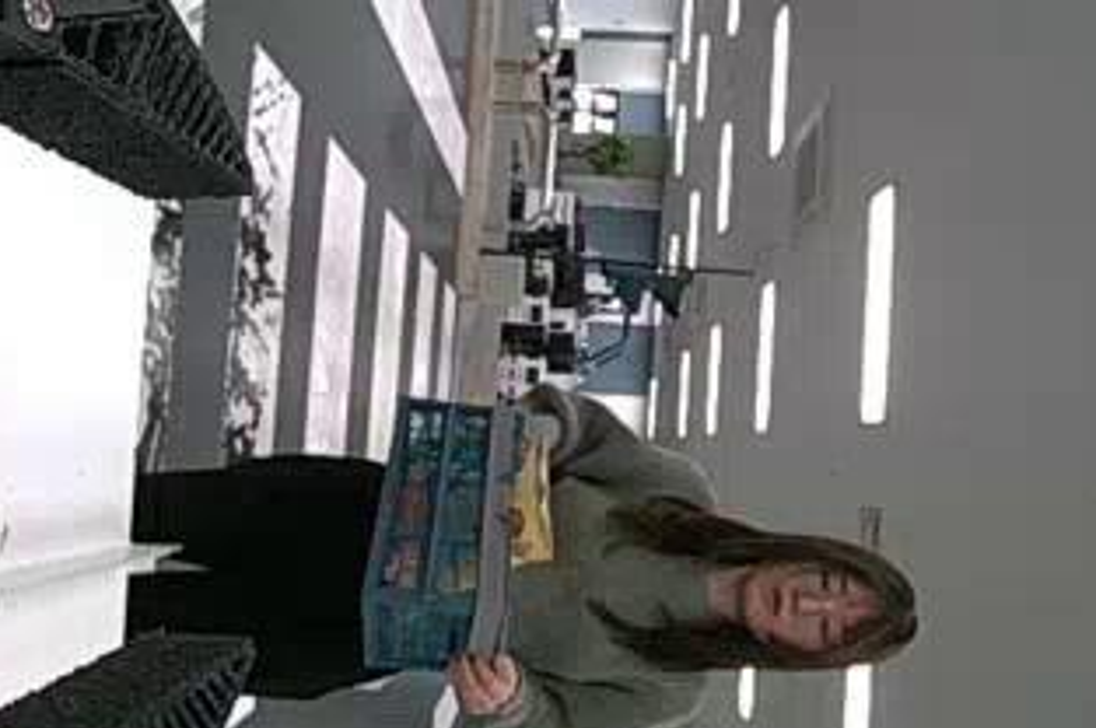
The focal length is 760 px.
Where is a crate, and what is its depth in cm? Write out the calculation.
Pixel: (439, 551)
Opposite edges: (428, 665), (453, 404)
Apparent span = sqrt((453 - 428)^2 + (665 - 404)^2) = 262 px
Real span ≈ 33.1 cm
Distance = focal length * real span / apparent span = 760 * 33.1 / 262 = 96.0 cm
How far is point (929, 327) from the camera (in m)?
3.51
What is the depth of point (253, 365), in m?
2.56
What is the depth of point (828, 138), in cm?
518.1
